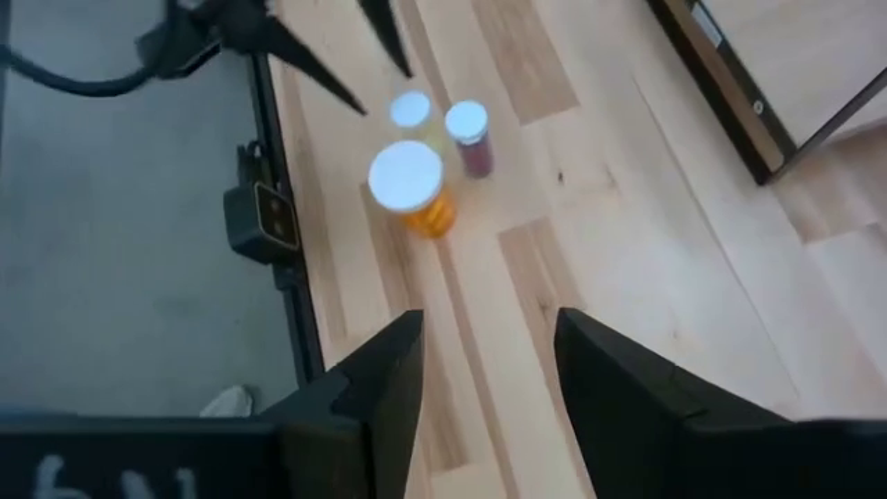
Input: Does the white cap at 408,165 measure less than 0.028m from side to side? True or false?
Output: False
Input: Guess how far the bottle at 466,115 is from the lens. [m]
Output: The depth is 0.28m.
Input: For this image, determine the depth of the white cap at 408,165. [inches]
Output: I'd estimate 11in.
